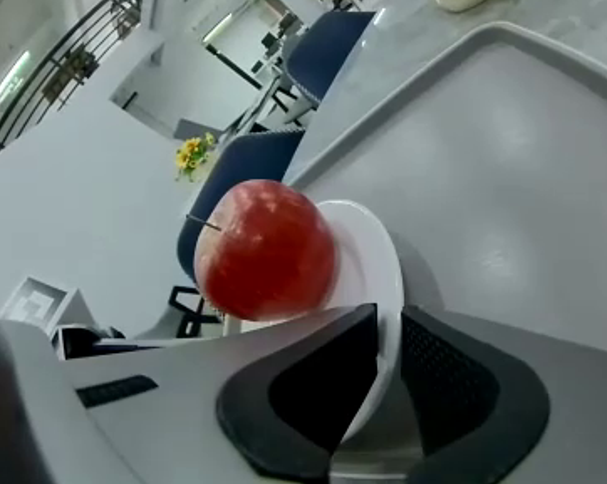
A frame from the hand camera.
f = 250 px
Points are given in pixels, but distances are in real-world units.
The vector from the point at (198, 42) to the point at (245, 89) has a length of 55.9 inches.
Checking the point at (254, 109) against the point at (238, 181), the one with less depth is the point at (238, 181).
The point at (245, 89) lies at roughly 198.8 inches from the camera.
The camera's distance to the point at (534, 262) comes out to 3.4 inches.
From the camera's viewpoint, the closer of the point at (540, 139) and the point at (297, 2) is the point at (540, 139).
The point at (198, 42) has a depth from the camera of 171.3 inches.
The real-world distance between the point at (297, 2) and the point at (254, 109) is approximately 82.9 inches.
